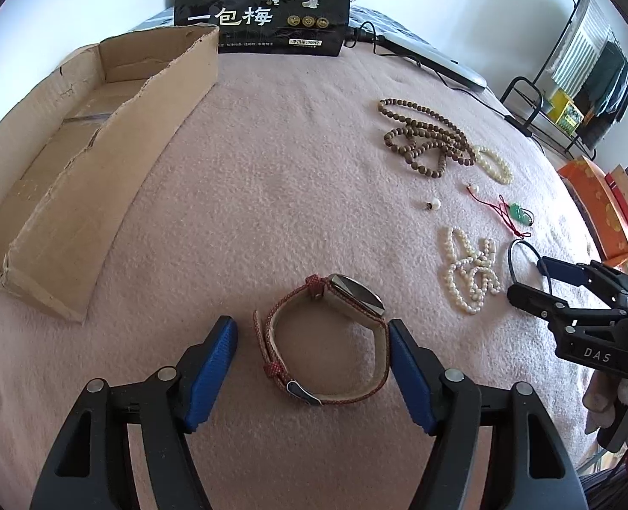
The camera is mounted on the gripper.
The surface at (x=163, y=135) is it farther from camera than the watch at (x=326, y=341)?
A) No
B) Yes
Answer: B
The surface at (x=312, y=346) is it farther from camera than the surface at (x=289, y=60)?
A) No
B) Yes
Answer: A
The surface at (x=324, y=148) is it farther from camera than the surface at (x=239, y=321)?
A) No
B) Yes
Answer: B
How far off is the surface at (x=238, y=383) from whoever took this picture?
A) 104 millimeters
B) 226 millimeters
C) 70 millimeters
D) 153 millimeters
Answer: A
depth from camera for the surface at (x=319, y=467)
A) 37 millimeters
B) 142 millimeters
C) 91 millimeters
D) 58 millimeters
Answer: C
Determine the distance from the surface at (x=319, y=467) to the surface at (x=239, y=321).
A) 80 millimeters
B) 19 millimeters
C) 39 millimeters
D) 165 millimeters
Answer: A
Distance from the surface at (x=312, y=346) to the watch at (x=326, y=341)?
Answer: 7 millimeters
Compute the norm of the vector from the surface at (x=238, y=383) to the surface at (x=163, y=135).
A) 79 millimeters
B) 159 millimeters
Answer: B
